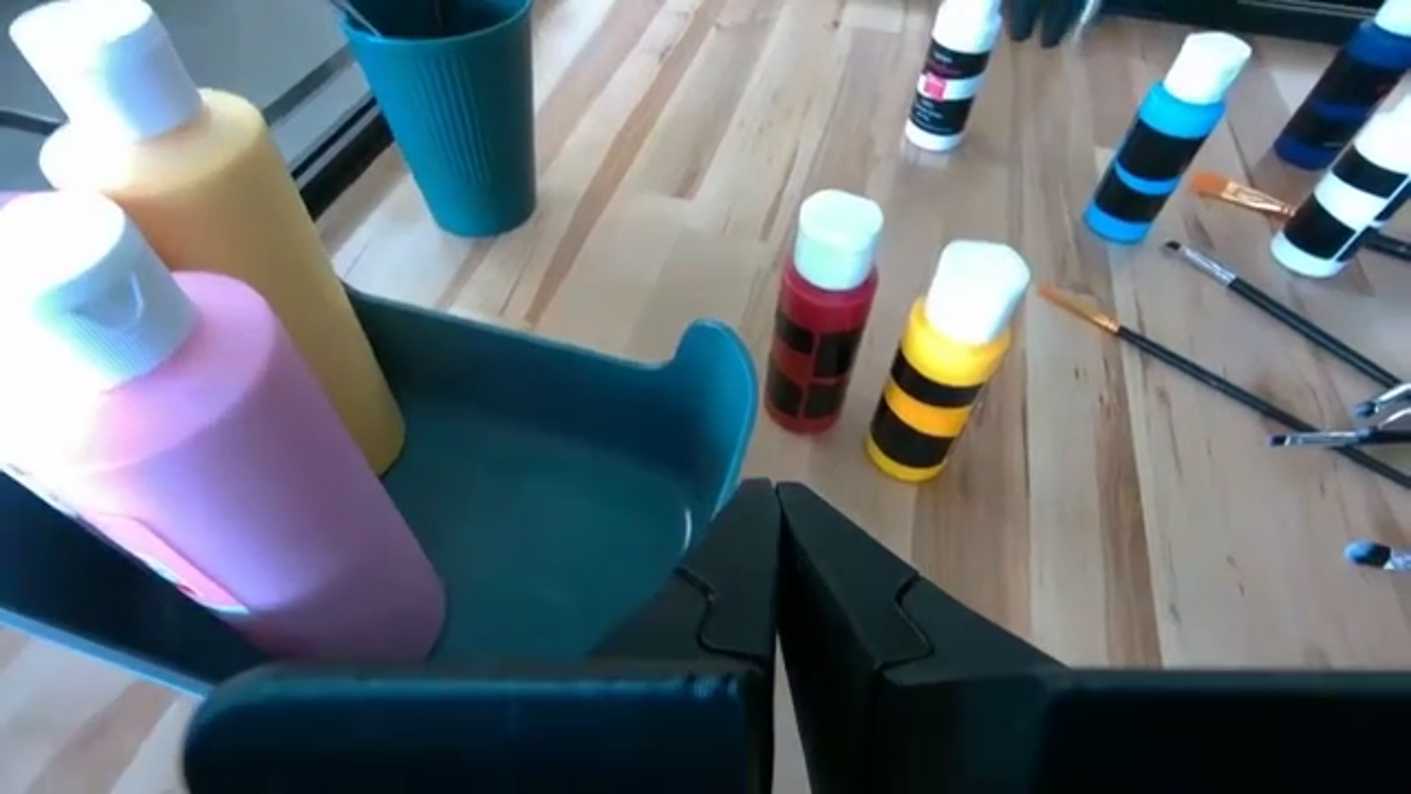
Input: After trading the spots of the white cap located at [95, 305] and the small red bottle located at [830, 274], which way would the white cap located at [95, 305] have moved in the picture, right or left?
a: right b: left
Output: a
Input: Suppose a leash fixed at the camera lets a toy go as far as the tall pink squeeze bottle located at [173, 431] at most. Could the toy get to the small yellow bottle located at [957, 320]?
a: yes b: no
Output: b
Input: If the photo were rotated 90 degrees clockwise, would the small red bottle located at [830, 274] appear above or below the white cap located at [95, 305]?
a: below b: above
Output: a
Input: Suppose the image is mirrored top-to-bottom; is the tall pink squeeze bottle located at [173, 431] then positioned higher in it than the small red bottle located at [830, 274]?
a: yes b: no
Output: a
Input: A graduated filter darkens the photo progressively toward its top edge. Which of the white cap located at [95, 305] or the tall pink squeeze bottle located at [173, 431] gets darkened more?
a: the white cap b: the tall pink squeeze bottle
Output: a
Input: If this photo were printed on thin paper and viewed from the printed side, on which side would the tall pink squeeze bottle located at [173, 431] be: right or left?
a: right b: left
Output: b
